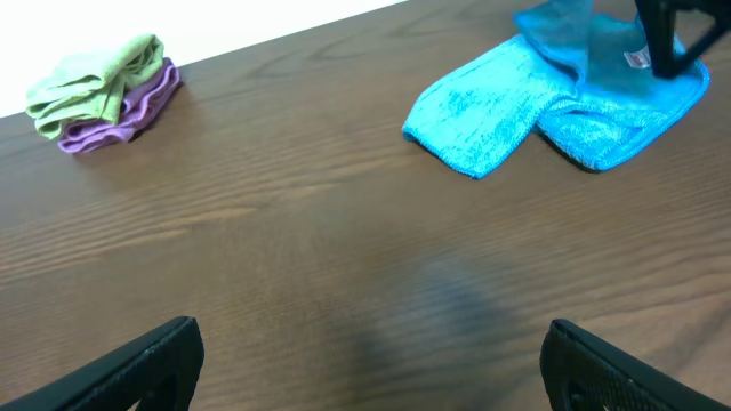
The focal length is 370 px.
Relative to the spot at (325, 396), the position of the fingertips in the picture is higher.
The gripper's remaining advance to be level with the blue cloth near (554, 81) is 27 centimetres.
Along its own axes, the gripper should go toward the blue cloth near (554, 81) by 17 centimetres right and 3 centimetres up.
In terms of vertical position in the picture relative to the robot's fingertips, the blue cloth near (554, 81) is further up.
